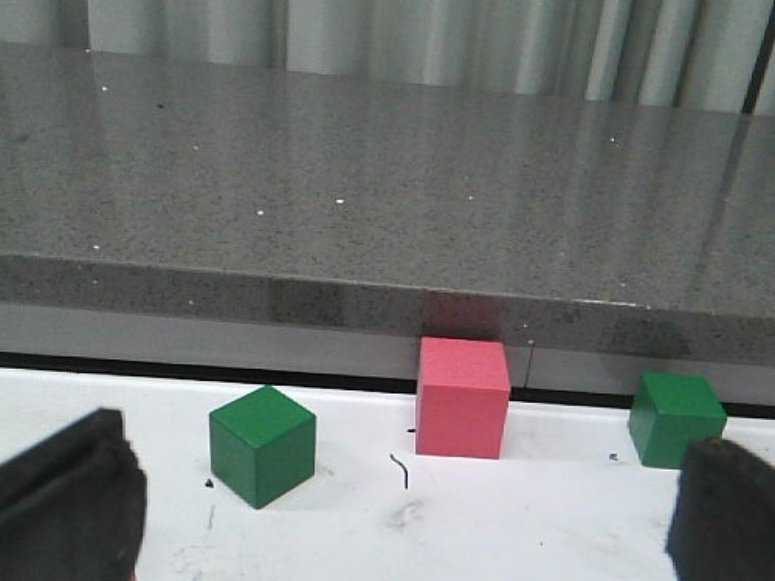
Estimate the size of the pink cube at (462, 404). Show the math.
Actual span ≈ 7.9 cm
Opposite edges: (459, 454), (466, 341)
Apparent span = √((466 − 459)² + (454 − 341)²) = 113 px
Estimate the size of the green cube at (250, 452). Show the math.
Actual span ≈ 7.4 cm
Opposite edges: (212, 471), (315, 420)
Apparent span = √((315 − 212)² + (471 − 420)²) = 115 px
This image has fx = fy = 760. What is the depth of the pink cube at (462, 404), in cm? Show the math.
Depth = focal length × actual span ÷ apparent span = 760 × 7.9 ÷ 113 = 53.1 cm
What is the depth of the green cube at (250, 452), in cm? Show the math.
Depth = focal length × actual span ÷ apparent span = 760 × 7.4 ÷ 115 = 48.9 cm
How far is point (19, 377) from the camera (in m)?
0.56
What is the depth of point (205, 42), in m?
1.07
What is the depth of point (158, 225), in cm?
59.2
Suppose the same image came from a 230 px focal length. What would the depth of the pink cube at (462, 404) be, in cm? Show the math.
Depth = focal length × actual span ÷ apparent span = 230 × 7.9 ÷ 113 = 16.1 cm
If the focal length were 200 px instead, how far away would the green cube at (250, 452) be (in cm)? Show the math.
Depth = focal length × actual span ÷ apparent span = 200 × 7.4 ÷ 115 = 12.9 cm
